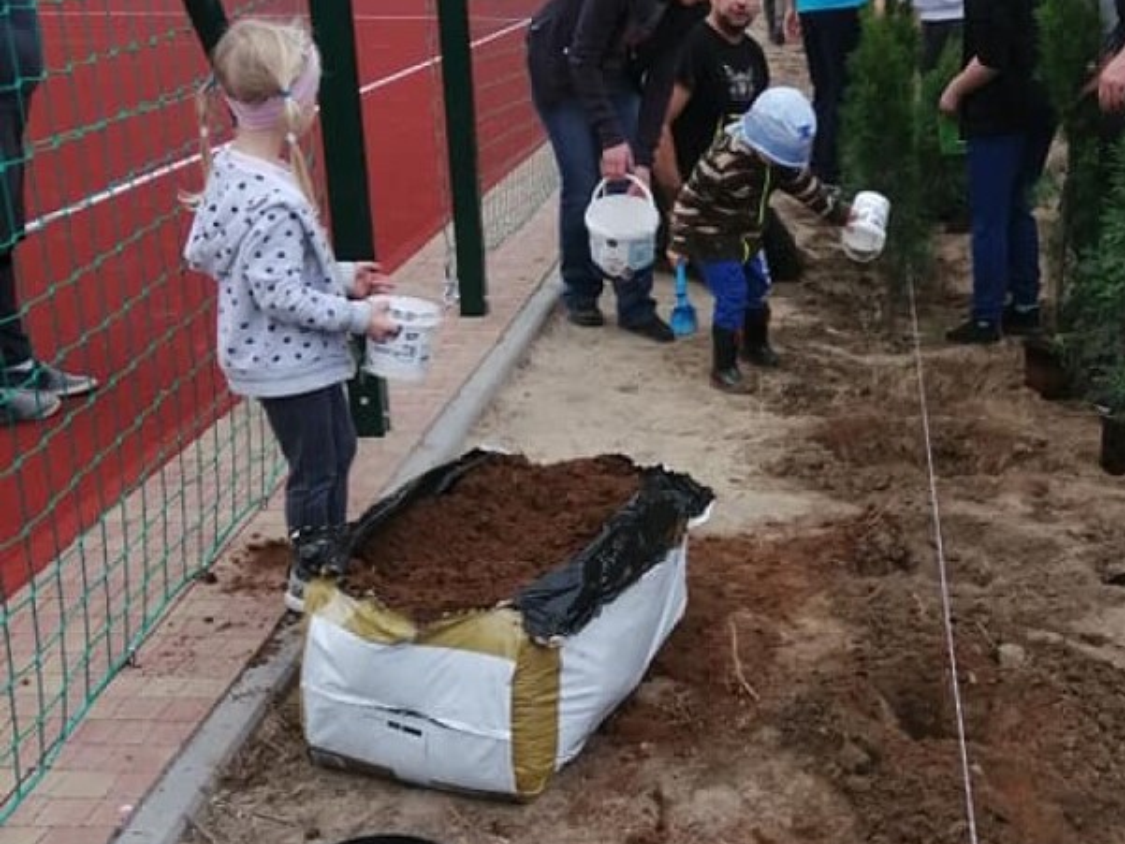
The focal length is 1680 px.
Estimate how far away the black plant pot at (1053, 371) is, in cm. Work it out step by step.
Endpoints: (1050, 335), (1050, 401)
Actual size ~ 25.0 cm
Size in pixels = 401 - 335 = 66 px
Distance = focal length * actual size / size in pixels = 1680 * 25.0 / 66 = 636.4 cm
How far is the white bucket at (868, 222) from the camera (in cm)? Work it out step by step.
Endpoints: (871, 191), (859, 263)
Actual size ~ 24.5 cm
Size in pixels = sqrt((871 - 859)**2 + (263 - 191)**2) = 73 px
Distance = focal length * actual size / size in pixels = 1680 * 24.5 / 73 = 563.8 cm
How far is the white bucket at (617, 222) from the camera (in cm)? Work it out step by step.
Endpoints: (628, 177), (628, 278)
Actual size ~ 38.5 cm
Size in pixels = 278 - 177 = 101 px
Distance = focal length * actual size / size in pixels = 1680 * 38.5 / 101 = 640.4 cm
